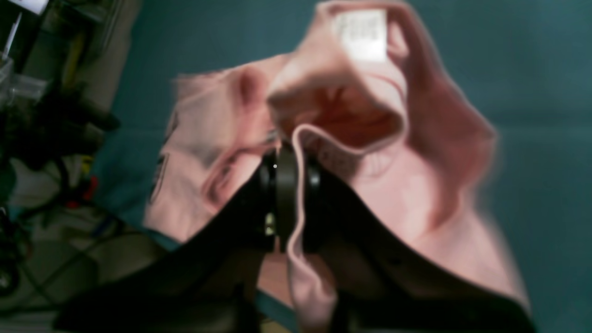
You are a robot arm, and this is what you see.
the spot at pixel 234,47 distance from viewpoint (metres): 0.352
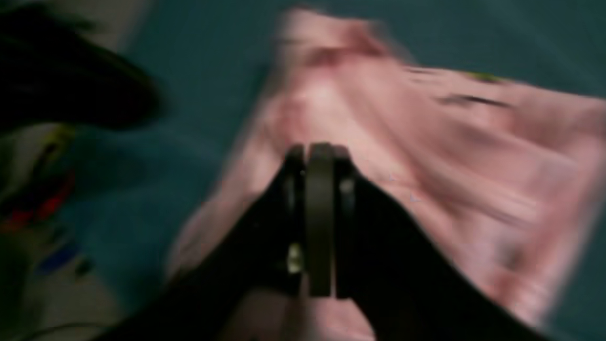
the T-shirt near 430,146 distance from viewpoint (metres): 0.187
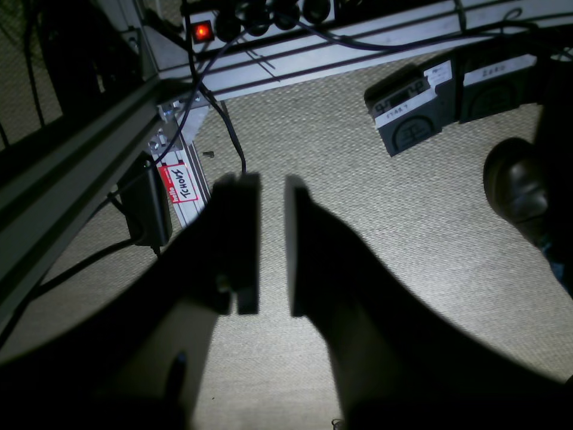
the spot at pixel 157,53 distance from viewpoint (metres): 0.360
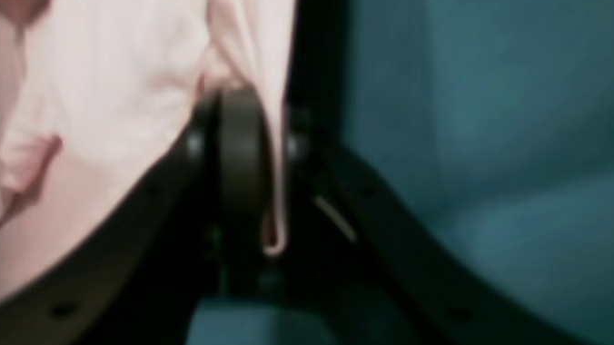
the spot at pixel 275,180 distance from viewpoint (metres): 0.099
